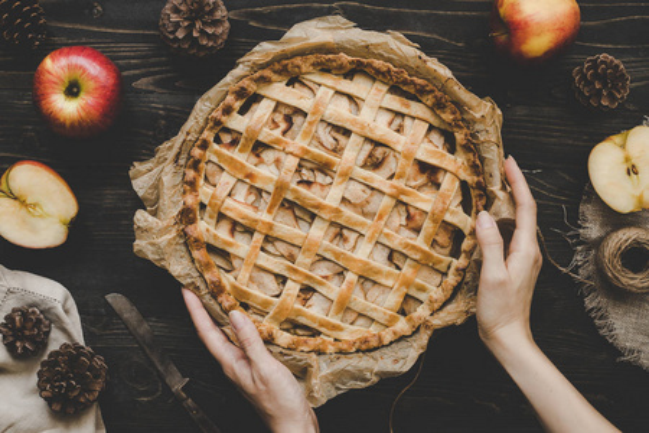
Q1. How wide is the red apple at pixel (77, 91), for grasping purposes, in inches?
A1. 3.1 inches.

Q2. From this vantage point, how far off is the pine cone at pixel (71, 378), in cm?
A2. 58.4 centimetres.

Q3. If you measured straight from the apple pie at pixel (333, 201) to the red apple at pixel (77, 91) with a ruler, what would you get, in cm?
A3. 24.7 centimetres.

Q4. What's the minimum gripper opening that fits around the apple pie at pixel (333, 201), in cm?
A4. 25.8 centimetres.

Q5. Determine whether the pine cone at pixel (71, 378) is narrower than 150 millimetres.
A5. Yes.

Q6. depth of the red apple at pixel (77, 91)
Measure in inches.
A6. 22.9 inches.

